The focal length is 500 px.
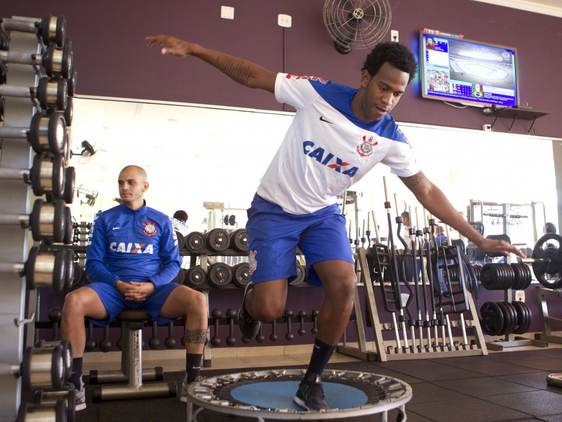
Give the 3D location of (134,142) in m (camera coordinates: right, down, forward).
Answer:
(-1.20, -0.56, 4.16)

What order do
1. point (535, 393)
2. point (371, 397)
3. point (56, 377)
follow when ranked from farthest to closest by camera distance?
point (535, 393) > point (371, 397) > point (56, 377)

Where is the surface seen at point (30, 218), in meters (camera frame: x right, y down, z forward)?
(-0.74, 0.02, 1.49)

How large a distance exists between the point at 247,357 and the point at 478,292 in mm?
2474

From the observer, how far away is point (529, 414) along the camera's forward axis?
2.18 m

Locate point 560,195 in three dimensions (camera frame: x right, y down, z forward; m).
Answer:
(3.07, -0.17, 5.45)

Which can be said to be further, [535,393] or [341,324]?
[535,393]

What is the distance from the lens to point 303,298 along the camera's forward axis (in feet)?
14.4

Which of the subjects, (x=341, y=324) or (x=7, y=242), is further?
(x=341, y=324)

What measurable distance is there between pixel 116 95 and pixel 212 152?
90cm

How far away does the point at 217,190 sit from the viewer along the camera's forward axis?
4.32 metres

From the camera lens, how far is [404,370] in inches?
133

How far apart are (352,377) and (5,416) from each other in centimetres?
151

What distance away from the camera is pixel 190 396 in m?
1.90

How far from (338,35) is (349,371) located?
3.38 meters

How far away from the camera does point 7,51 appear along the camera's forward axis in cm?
161

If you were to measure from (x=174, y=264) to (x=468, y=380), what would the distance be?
1883 millimetres

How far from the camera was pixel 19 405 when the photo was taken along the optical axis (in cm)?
152

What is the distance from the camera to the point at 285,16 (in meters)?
4.69

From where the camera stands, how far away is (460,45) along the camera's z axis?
5226 mm

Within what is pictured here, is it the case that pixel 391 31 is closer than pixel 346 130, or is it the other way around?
pixel 346 130

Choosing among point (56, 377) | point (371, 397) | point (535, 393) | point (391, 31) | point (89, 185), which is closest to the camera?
point (56, 377)

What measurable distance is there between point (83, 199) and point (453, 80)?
3738mm
